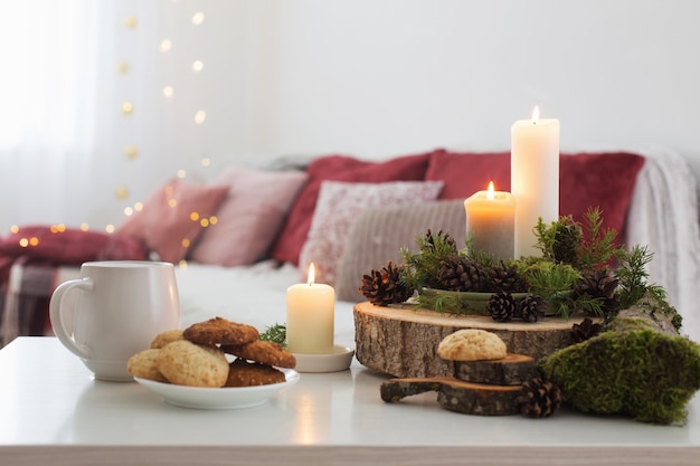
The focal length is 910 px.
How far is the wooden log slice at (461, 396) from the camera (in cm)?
87.7
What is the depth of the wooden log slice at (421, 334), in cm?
99.1
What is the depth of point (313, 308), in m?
1.147
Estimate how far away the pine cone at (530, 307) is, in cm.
98.1
